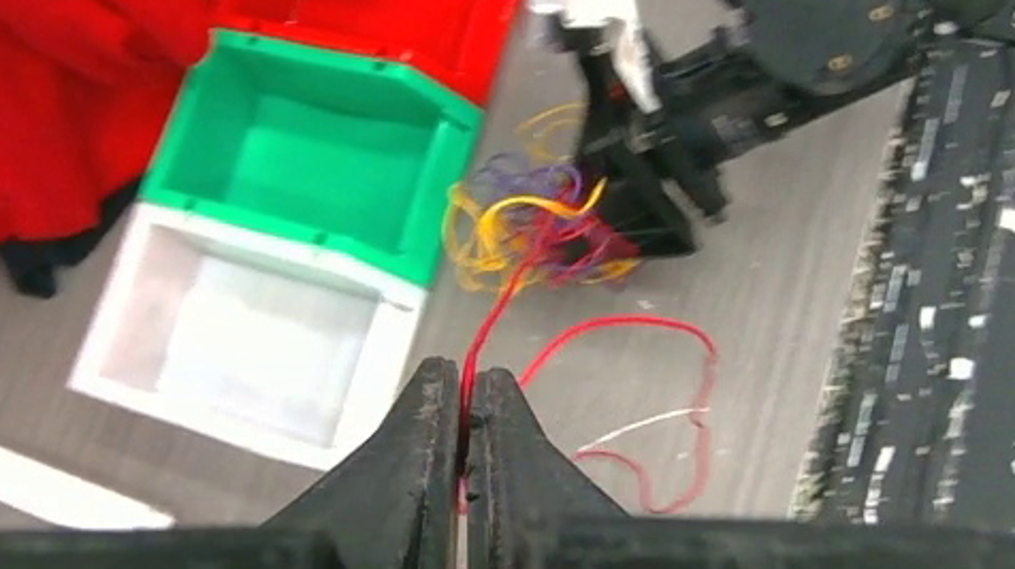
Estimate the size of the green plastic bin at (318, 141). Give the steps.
Physical size ~ 17.9 cm
Edge pixels: (177, 103), (448, 186)
Apparent size = sqrt((448 - 177)**2 + (186 - 103)**2) = 283 px
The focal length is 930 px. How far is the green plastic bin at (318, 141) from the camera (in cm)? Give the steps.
Depth = focal length * physical size / apparent size = 930 * 17.9 / 283 = 58.8 cm
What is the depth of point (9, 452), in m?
0.610
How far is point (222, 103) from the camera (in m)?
0.613
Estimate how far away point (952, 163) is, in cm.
55.9
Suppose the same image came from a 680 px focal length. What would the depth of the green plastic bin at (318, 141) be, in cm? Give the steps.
Depth = focal length * physical size / apparent size = 680 * 17.9 / 283 = 43.0 cm
